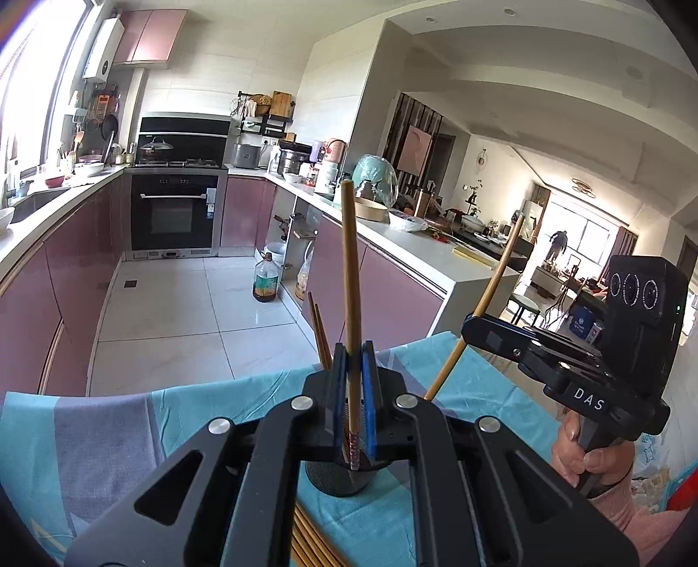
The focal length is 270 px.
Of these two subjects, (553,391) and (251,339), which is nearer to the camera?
(553,391)

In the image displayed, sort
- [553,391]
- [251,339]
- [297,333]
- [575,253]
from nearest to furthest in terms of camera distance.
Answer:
[553,391], [251,339], [297,333], [575,253]

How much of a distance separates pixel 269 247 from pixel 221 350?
0.974m

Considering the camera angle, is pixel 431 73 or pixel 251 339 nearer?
pixel 251 339

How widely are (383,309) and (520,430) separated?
2.271 feet

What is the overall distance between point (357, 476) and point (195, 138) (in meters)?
2.644

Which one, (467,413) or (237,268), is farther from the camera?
(237,268)

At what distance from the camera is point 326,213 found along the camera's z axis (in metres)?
1.330

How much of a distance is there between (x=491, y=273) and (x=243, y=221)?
2027 millimetres

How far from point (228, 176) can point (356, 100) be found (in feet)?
3.830

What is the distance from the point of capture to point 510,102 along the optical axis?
2043mm

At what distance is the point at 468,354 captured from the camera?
56.1cm

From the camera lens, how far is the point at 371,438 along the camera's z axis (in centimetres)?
7.0

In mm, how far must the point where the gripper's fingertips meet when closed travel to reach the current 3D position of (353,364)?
17

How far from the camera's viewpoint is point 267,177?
2.017 metres

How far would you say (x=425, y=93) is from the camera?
2836 millimetres

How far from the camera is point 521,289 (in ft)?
12.413

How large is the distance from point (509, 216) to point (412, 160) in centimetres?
324.9

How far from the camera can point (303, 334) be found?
64.58 inches

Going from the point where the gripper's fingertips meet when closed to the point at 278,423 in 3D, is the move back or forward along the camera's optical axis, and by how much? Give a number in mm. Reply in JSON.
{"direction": "back", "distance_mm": 62}

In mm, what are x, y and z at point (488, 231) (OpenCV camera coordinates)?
(1348, -493, 2378)

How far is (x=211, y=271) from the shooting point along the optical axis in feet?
6.516

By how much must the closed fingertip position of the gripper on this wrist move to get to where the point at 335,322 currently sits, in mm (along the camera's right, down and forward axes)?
(-82, 170, 1196)

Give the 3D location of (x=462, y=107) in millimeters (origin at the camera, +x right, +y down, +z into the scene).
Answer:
(1552, -2433, 2946)

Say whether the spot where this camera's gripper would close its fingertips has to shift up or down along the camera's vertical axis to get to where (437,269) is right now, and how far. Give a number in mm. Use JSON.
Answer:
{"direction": "up", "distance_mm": 70}

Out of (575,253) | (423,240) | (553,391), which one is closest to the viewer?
(553,391)

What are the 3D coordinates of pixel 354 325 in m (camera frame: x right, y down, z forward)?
(0.001, 0.019, 0.114)
